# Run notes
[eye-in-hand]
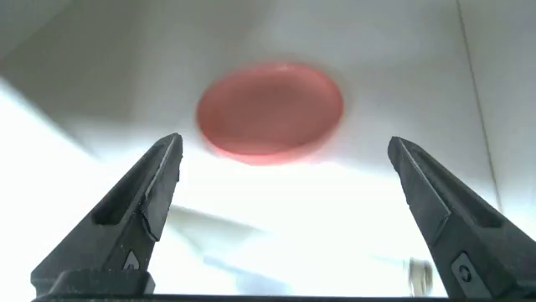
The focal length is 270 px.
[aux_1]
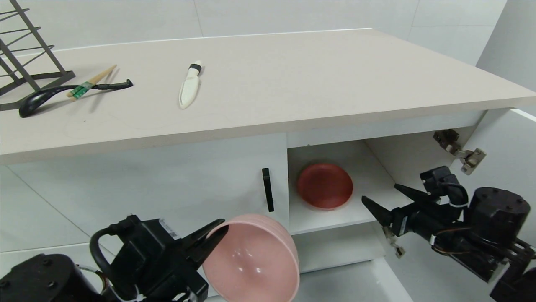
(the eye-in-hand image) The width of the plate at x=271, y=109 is 18.9 cm.
